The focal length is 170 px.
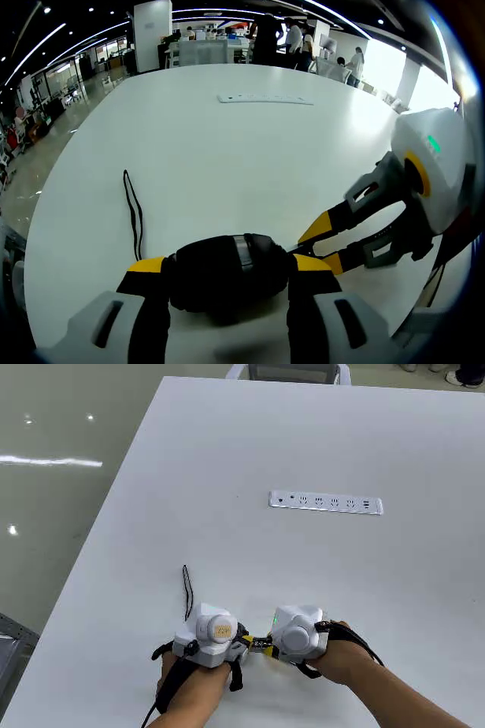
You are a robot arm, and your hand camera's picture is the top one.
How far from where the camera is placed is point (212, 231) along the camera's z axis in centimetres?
17.4

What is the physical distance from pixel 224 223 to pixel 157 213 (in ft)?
0.272

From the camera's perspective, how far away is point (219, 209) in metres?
0.193

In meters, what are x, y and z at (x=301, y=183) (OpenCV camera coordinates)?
(0.088, 0.003, 0.232)

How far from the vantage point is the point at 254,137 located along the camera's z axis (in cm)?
29.3

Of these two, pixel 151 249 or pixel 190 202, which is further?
pixel 190 202

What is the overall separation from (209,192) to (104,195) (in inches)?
6.45

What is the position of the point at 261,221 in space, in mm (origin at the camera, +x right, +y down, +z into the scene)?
(22, 46, 188)

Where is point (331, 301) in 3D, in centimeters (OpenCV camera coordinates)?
(4.1, 5.4, 5.2)

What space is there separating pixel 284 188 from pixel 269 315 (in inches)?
6.36

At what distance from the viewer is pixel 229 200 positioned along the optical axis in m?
0.202

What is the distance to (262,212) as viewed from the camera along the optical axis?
196 millimetres

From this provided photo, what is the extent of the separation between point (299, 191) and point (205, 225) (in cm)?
13.5

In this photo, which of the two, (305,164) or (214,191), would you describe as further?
(305,164)

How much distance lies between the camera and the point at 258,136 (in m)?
0.296

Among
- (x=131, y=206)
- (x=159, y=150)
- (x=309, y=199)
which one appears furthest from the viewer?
(x=159, y=150)

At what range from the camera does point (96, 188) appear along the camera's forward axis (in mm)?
186

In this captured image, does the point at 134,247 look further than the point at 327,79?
No

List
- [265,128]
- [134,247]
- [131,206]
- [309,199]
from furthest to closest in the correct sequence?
1. [265,128]
2. [309,199]
3. [131,206]
4. [134,247]

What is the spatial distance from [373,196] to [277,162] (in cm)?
15.8

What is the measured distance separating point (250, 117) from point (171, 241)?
290mm

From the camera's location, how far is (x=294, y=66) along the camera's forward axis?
2.293 m

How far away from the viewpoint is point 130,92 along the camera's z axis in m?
0.454
